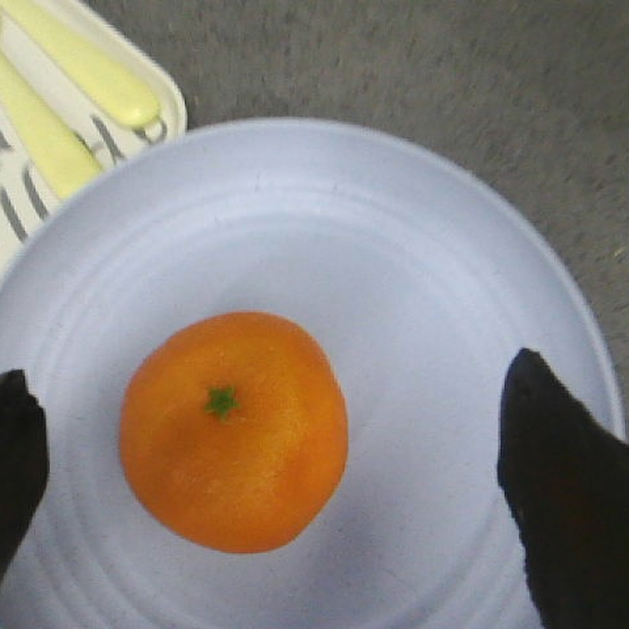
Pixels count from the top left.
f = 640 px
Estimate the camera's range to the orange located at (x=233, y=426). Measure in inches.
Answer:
around 7.1in
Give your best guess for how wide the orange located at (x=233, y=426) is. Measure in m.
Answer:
around 0.067m
